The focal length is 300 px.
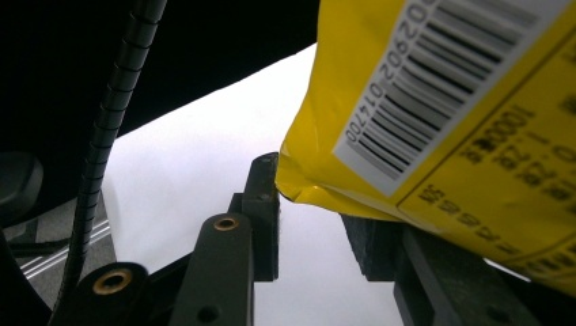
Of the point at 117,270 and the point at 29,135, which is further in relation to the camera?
the point at 29,135

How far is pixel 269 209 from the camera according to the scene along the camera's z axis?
0.255ft

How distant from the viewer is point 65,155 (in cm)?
104.4

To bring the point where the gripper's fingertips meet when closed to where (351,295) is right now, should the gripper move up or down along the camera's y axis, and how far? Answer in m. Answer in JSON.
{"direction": "down", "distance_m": 0.083}

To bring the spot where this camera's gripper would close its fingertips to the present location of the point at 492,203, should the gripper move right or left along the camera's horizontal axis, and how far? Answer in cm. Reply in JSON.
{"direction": "right", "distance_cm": 3.3}

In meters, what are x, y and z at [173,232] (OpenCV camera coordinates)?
(-0.103, 0.063, 0.266)

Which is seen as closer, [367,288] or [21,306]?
[367,288]

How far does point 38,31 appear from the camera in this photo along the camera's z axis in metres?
0.750

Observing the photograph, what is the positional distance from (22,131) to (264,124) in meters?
0.994

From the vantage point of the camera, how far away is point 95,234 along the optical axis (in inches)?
47.58

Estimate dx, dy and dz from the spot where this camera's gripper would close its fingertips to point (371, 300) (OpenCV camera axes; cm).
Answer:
(4.7, 8.5, 8.2)

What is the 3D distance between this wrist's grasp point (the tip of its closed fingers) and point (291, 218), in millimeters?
145

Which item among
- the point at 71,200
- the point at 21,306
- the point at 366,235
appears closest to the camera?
the point at 366,235

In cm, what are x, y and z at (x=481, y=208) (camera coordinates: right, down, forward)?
(4.1, 1.0, 6.1)

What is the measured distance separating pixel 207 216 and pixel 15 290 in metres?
0.214

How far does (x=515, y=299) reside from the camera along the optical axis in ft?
0.171

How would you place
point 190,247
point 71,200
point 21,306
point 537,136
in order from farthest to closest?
point 71,200 → point 21,306 → point 190,247 → point 537,136

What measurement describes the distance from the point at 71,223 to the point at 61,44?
79.5 cm

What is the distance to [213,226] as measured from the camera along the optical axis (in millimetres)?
70

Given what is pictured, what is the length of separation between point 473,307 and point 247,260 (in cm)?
4.2

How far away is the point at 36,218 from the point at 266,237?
1.667 metres

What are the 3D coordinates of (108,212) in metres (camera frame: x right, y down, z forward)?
(-0.184, 0.051, 0.301)

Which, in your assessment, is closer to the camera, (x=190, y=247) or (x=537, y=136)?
(x=537, y=136)

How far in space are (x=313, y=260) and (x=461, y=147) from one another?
7.50 inches

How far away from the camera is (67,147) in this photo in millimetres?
1022

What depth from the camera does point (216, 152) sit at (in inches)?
13.03

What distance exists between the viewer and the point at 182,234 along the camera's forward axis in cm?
26.3
